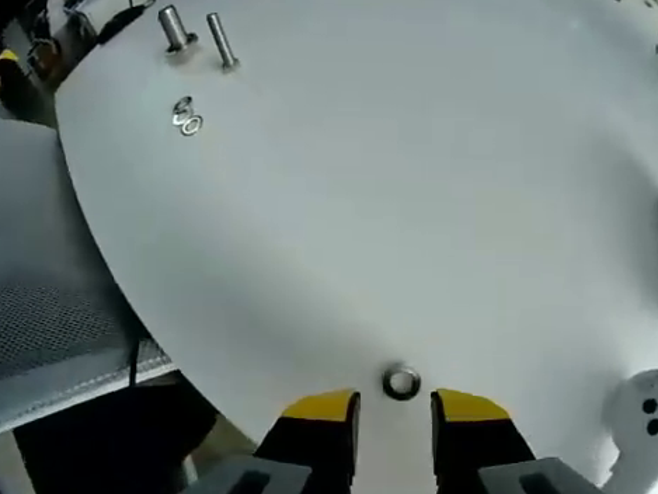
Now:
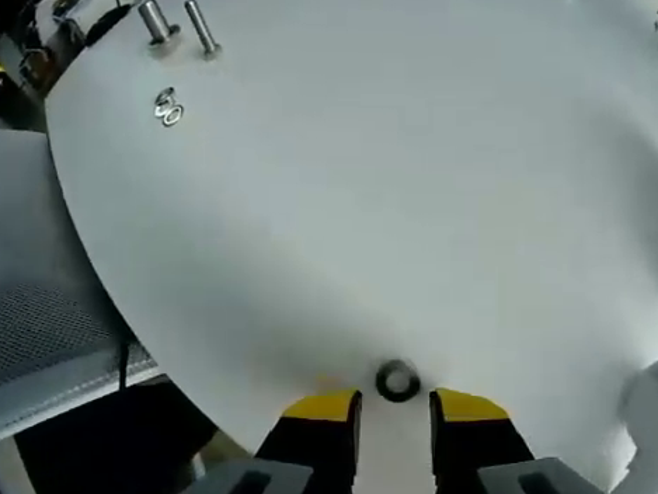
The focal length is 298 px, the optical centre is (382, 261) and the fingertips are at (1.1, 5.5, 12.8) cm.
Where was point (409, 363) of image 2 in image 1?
[411, 365]
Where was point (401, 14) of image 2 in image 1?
[412, 35]
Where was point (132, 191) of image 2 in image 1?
[149, 196]
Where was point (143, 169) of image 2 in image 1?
[161, 175]
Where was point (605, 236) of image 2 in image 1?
[596, 255]
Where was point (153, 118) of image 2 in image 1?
[171, 126]
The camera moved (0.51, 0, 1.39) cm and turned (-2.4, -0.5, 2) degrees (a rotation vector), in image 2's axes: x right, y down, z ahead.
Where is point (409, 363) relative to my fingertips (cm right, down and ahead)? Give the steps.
In image 1: (411, 365)
Lens distortion: too large to triangulate
Depth ≈ 12.6 cm
Right of the camera ≈ 1.2 cm
Down from the camera ≈ 4.5 cm
Offset = (right, down, depth) - fingertips = (1.2, 4.5, 12.6) - (1.1, 5.5, 12.8) = (0.1, -1.0, -0.2) cm
Between the fingers? yes
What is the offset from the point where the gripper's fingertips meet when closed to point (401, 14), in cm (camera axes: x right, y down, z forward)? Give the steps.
In image 1: (412, 35)
Lens distortion: too large to triangulate
Depth ≈ 18.4 cm
Right of the camera ≈ 1.6 cm
Down from the camera ≈ -20.6 cm
Offset = (right, down, depth) - fingertips = (1.6, -20.6, 18.4) - (1.1, 5.5, 12.8) = (0.5, -26.1, 5.6) cm
Between the fingers? no
